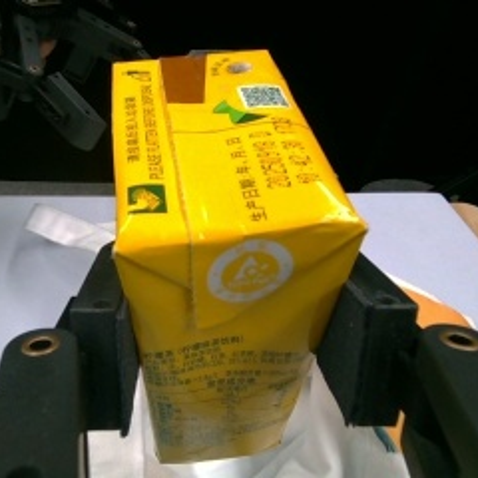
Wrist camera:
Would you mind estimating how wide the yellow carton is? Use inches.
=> 1.6
